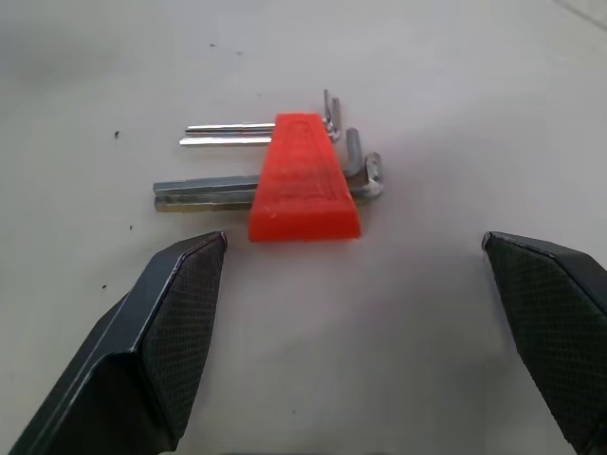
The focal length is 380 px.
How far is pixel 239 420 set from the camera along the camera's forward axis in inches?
3.20

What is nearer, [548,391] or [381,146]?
[548,391]

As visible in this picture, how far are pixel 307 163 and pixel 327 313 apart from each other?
4.1 cm

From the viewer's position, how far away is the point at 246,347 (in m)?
0.09

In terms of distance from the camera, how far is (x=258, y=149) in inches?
4.91

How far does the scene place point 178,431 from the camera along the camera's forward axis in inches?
2.63

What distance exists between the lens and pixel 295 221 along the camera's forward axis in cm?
9.4

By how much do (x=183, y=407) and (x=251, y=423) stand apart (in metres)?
0.02

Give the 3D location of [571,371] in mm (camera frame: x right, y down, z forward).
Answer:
(50, 26, 67)

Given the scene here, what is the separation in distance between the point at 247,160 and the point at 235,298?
0.05 metres

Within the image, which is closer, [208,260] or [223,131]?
[208,260]

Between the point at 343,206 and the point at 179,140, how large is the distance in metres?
0.06

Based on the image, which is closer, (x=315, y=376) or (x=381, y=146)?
(x=315, y=376)

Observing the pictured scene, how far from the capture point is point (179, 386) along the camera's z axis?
0.07 m

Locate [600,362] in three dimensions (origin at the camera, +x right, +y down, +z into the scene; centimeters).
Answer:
(5.0, 2.2, 6.1)

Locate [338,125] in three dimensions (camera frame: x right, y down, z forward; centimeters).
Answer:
(1.3, -3.5, 12.8)

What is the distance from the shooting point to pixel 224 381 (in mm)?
86

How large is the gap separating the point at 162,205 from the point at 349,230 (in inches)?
2.14

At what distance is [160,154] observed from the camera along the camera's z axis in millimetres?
122

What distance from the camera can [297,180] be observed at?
0.330ft

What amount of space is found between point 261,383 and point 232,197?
0.05 metres
